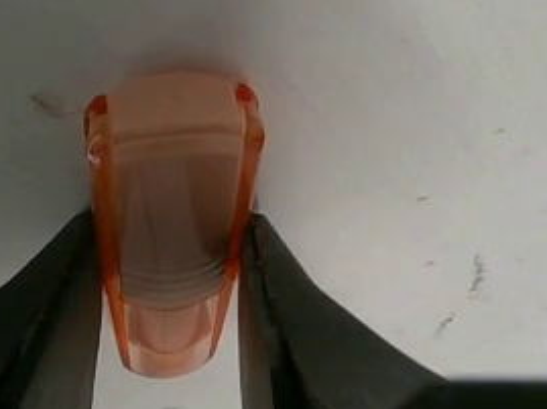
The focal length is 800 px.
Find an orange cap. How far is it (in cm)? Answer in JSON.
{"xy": [175, 139], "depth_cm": 11.3}
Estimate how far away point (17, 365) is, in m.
0.079
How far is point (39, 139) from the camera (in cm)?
12.9
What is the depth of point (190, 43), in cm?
11.5
